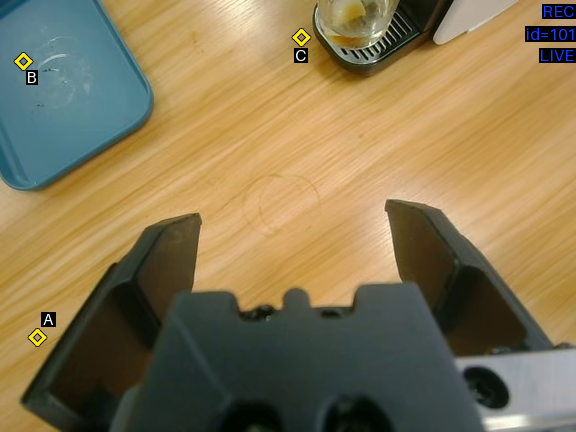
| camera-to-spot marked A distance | 25 cm |
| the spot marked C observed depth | 27 cm |
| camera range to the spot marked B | 28 cm |
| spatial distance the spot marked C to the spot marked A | 39 cm |
